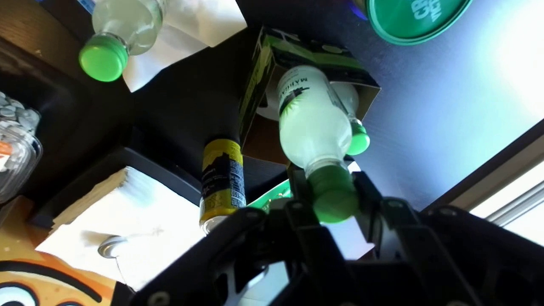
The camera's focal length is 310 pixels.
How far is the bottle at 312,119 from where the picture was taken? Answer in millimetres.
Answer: 196 millimetres.
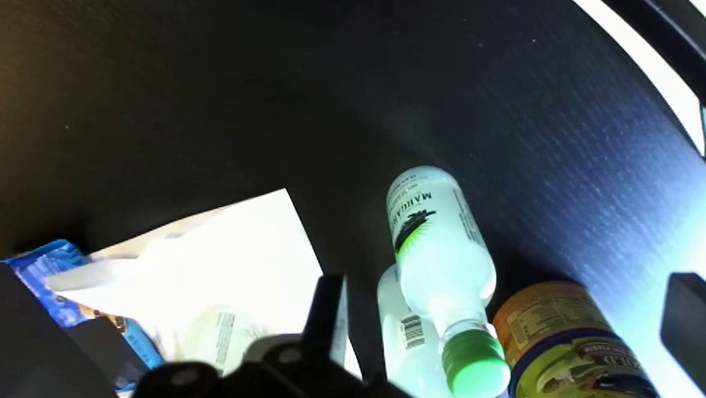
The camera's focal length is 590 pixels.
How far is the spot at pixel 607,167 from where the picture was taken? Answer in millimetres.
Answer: 375 millimetres.
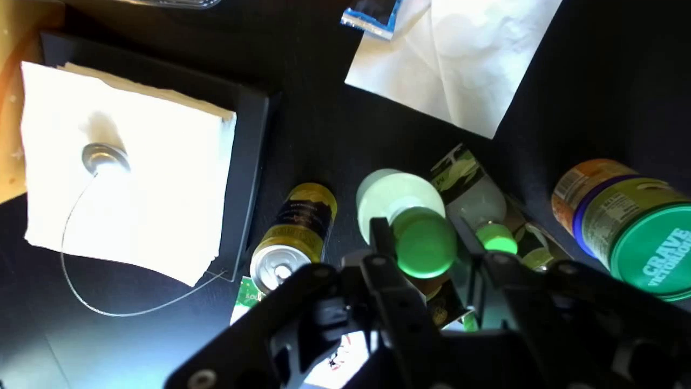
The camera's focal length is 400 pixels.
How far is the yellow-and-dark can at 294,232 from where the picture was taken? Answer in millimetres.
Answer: 327 millimetres.
